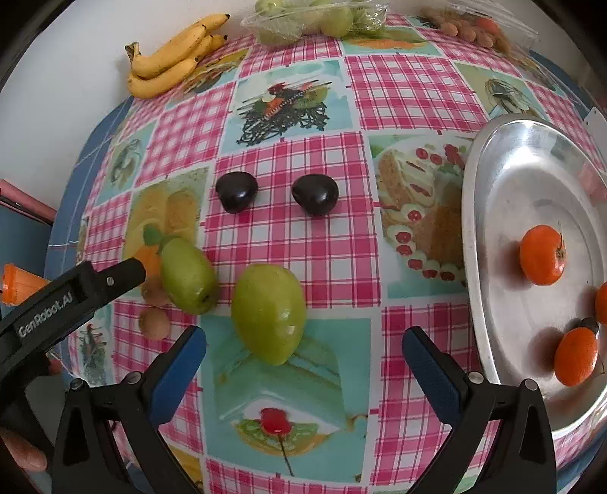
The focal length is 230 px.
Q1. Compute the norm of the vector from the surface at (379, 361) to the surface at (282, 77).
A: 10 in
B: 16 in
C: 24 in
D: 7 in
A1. A

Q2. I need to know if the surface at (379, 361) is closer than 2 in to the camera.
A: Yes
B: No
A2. B

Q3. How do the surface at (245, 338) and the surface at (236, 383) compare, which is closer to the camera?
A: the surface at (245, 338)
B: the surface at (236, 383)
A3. A

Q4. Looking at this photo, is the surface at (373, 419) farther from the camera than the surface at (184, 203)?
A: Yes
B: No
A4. B

